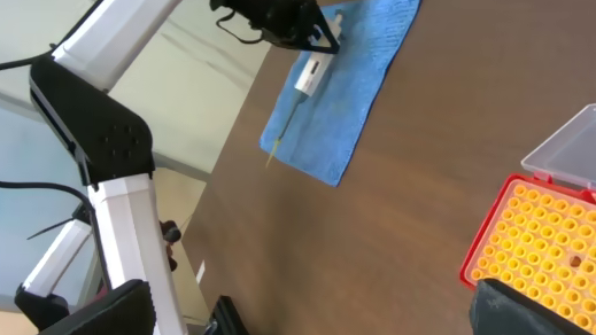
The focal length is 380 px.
Between the spot at (388,6) and the spot at (450,79), the one that comes first in depth is the spot at (450,79).
The 3D distance between the spot at (559,279) and the spot at (450,79) comes to 0.255 m.
A string stretched from the spot at (580,218) to the spot at (126,317) would measure 0.237 m.
The vector from the spot at (461,324) to the spot at (464,311) has a length of 0.011 m.
